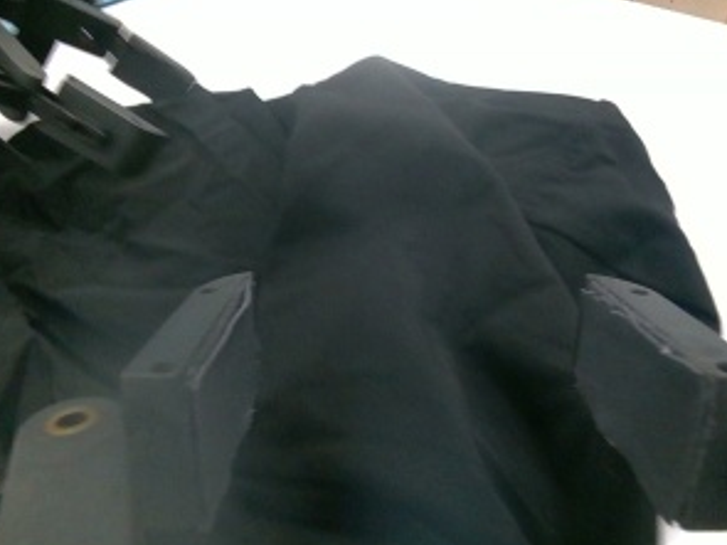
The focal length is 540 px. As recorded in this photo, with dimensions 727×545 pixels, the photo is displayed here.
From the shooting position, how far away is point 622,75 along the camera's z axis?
308 millimetres

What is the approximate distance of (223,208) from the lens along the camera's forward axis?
0.24 m

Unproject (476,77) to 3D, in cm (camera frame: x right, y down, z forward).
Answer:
(6.6, -11.2, 30.9)

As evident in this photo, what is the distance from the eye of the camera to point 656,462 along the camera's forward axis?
0.250 feet

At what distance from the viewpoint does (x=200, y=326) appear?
78 mm

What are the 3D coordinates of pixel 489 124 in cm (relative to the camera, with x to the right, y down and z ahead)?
(6.5, -7.6, 27.4)

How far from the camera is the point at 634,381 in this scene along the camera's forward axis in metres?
0.08

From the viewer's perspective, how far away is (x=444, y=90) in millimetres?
296

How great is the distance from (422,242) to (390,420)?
75mm

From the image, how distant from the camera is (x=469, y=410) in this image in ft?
0.55

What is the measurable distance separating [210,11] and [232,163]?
0.612ft

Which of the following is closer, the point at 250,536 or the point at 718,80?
the point at 250,536

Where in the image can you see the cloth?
(402,203)

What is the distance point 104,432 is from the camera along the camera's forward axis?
6.4 cm

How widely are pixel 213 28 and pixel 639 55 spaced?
273mm

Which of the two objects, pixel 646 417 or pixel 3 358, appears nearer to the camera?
pixel 646 417

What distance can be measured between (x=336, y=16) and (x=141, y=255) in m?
0.24

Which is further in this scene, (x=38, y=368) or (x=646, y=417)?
(x=38, y=368)
